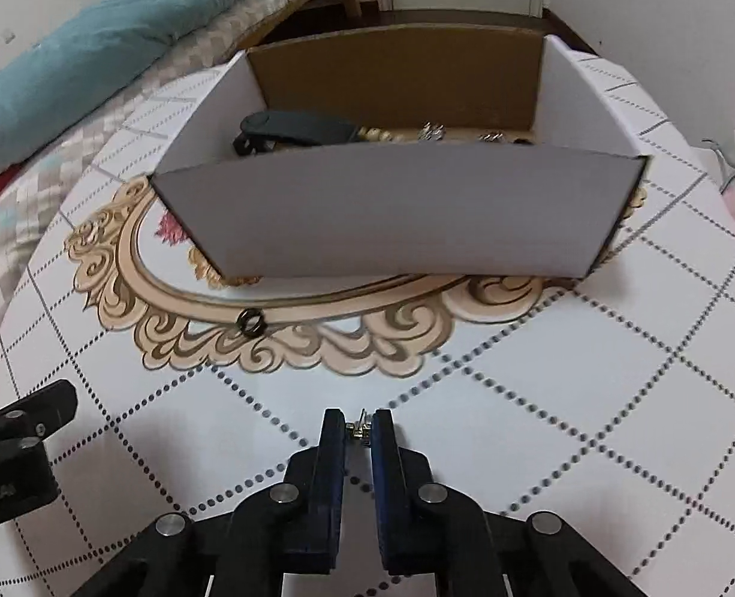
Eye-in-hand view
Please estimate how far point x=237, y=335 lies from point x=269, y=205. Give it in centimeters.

6.2 cm

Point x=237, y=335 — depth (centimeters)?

15.6 cm

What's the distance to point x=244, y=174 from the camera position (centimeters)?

11.3 cm

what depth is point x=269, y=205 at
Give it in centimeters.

12.7 cm

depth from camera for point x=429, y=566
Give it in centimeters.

5.7 cm

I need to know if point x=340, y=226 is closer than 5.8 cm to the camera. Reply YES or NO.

NO

